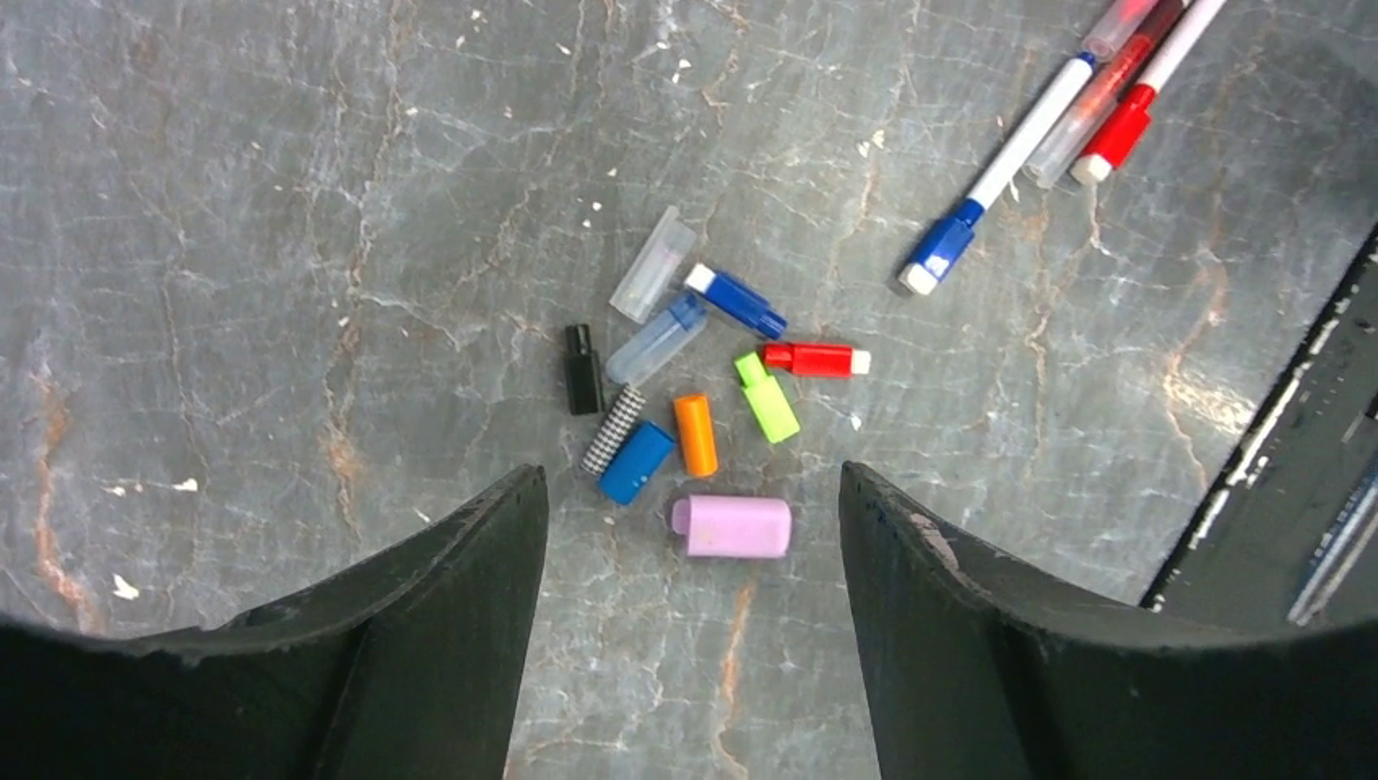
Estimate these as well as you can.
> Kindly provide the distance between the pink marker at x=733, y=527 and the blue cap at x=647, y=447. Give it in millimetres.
45 mm.
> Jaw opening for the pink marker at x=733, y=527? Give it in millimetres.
23 mm.
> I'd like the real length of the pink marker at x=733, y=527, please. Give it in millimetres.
46 mm.
